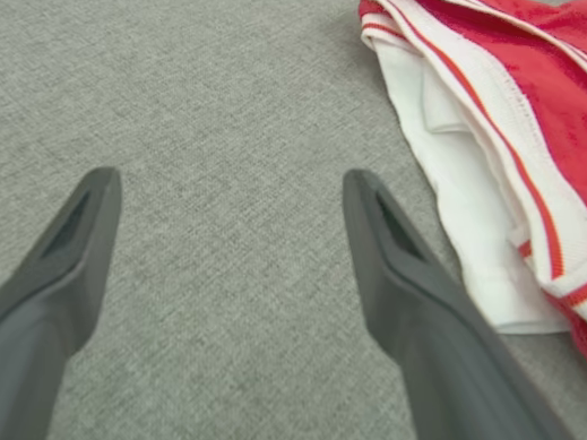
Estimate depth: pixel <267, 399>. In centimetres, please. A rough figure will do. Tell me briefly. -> The distance between the lens and pixel <267, 399> is 13cm.
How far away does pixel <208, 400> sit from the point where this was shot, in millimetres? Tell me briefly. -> From the lens, pixel <208, 400> is about 127mm away.
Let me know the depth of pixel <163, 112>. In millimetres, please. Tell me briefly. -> Relative to the camera, pixel <163, 112> sits at a depth of 180mm.
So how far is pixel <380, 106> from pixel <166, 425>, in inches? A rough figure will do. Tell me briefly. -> The segment joining pixel <380, 106> and pixel <166, 425> has a length of 6in.
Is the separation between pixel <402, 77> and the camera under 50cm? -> Yes.
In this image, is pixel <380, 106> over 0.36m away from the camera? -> No.
